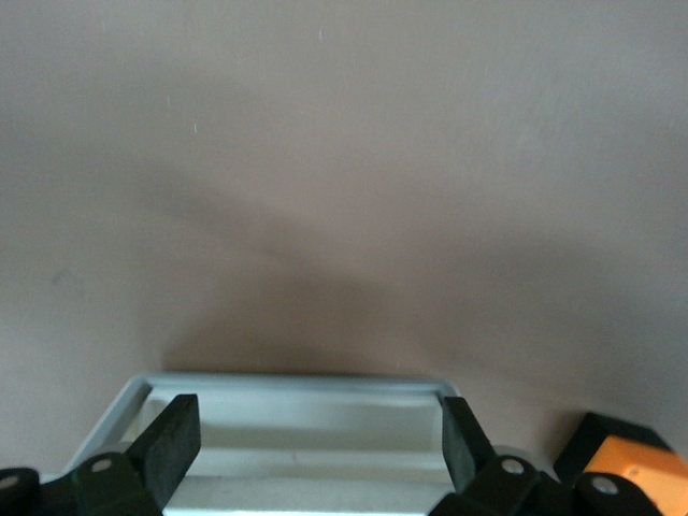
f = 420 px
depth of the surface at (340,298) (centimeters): 35
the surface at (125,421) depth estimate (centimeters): 32
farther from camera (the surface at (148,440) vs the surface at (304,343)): surface at (304,343)
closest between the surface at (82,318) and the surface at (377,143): surface at (377,143)
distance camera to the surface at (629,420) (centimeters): 39
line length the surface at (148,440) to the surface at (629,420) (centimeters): 44
